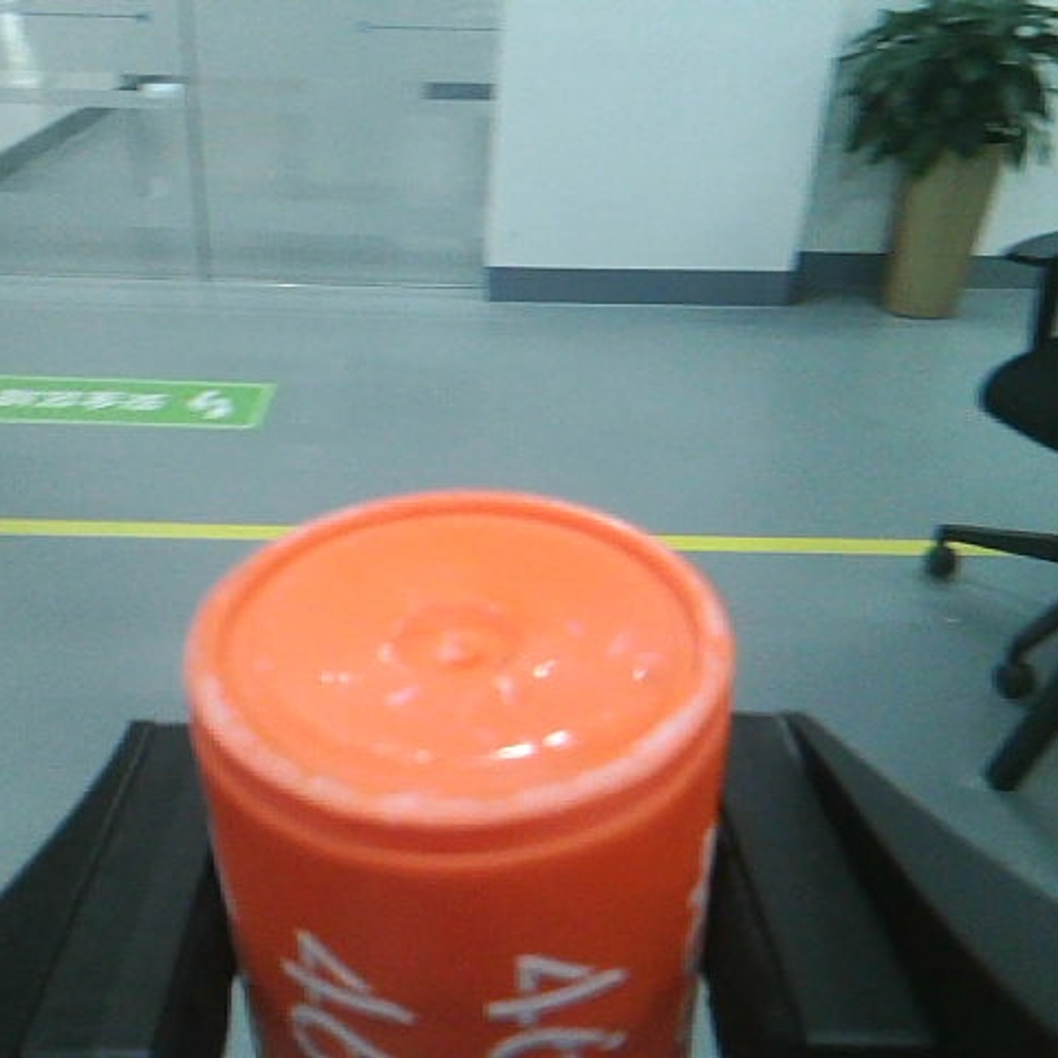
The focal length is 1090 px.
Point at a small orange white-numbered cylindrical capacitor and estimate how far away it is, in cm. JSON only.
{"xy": [459, 706], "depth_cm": 8.3}
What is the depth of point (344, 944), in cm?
8.1
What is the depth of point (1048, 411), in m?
1.611
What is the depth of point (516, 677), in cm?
8.6
